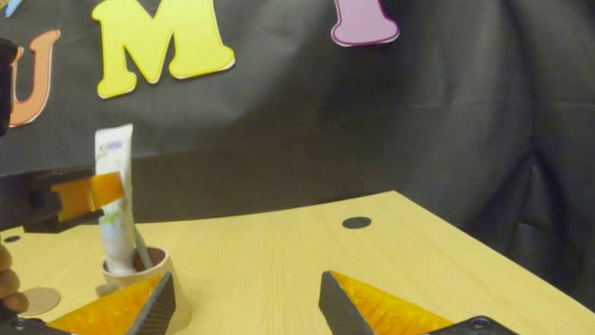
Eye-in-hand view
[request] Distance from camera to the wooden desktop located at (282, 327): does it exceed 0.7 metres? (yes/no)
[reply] No
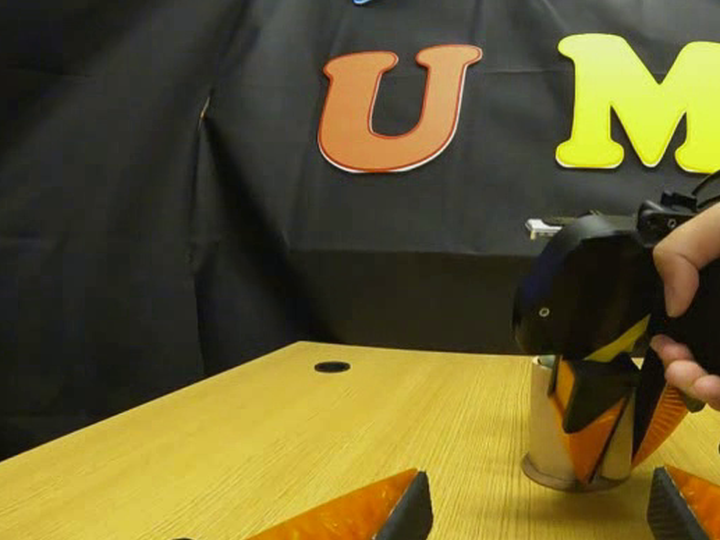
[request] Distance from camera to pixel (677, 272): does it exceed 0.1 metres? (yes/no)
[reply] Yes
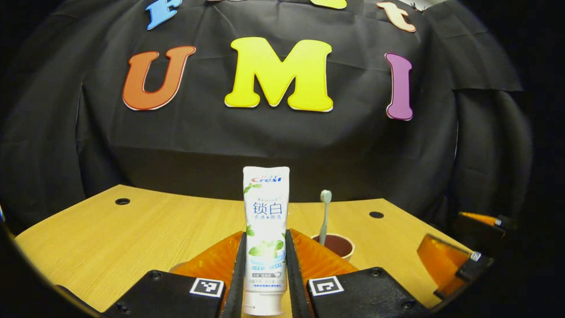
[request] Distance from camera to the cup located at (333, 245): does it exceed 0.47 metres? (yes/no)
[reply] No
